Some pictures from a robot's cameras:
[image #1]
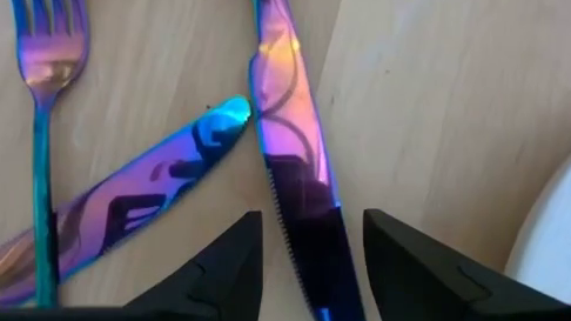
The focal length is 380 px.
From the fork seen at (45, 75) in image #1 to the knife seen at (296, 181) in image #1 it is 9.2 cm.
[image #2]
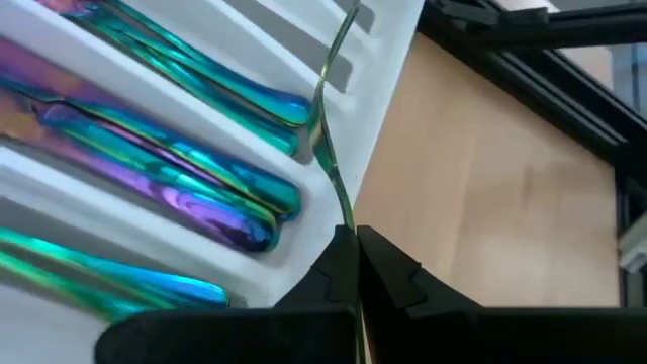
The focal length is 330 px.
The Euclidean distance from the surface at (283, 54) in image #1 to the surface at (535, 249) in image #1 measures 10.1 cm.
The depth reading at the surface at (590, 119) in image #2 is 33.4 cm.
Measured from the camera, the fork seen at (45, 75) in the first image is 12.6 cm away.
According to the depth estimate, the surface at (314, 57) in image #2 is 23.4 cm from the camera.
